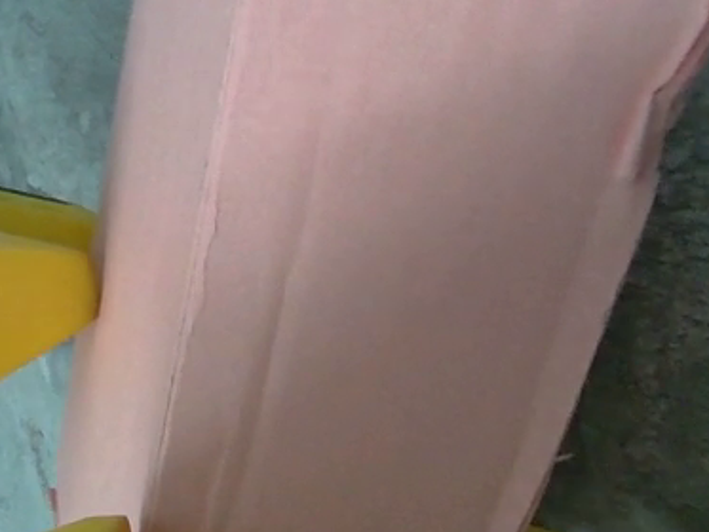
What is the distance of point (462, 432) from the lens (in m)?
0.07

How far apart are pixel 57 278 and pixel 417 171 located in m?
0.10

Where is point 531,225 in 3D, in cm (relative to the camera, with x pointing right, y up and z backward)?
(1.5, 0.4, -6.8)

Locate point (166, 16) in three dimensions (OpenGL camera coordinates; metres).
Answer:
(-0.034, 0.045, -0.130)

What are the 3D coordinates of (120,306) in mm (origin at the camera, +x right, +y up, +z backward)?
(-44, -8, -136)

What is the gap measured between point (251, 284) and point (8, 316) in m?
0.08

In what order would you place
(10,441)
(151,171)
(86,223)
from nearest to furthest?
1. (151,171)
2. (86,223)
3. (10,441)

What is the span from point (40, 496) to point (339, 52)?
0.32 m

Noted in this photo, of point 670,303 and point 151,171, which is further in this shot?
point 151,171

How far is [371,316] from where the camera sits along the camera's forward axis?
0.07 metres

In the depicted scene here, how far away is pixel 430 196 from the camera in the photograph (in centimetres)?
6.9

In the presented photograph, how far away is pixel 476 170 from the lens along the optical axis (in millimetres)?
68

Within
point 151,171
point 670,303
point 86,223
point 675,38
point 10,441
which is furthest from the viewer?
point 10,441

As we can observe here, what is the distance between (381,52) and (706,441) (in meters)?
0.07

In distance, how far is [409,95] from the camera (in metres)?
0.07

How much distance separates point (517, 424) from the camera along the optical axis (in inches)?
2.79

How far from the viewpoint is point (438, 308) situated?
0.07 meters

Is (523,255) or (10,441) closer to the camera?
(523,255)

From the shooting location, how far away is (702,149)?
10.4 cm

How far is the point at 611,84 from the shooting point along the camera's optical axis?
0.213 feet

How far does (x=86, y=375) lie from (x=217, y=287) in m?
0.10

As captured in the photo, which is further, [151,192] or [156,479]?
[151,192]
